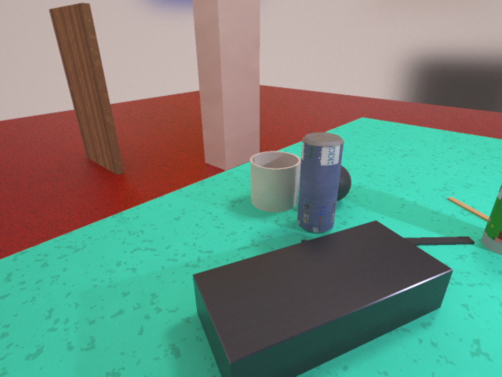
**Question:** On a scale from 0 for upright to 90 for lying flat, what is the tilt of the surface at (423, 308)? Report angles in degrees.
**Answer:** 0°

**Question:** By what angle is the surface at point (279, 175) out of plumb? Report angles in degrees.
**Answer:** 0°

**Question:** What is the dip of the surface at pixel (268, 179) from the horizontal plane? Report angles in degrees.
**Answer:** 89°

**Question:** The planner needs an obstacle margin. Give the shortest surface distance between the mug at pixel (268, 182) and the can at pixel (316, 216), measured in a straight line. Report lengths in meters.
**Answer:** 0.028m

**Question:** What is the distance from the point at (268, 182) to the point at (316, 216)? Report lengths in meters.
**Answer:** 0.093m

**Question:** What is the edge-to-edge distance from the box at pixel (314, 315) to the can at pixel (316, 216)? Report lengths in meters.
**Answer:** 0.060m

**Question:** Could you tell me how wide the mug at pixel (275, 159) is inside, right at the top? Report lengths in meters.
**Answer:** 0.075m

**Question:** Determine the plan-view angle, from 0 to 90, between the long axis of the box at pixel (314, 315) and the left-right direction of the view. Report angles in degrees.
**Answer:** 24°

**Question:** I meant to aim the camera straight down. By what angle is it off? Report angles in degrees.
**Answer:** 64°

